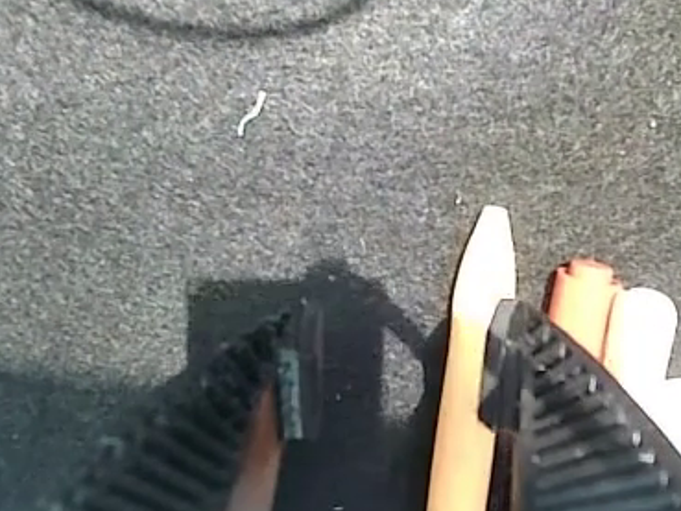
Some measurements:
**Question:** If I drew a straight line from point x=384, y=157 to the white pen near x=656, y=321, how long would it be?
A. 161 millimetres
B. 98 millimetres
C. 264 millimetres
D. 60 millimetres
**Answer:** D.

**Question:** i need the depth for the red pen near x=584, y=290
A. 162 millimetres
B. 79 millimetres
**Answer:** A.

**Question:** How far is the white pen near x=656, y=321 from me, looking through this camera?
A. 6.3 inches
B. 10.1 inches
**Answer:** A.

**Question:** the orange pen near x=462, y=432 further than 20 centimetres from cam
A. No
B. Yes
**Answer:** A.

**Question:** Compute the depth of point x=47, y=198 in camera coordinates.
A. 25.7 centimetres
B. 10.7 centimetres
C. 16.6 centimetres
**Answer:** C.

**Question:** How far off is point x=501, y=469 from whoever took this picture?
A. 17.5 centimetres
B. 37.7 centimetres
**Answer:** A.

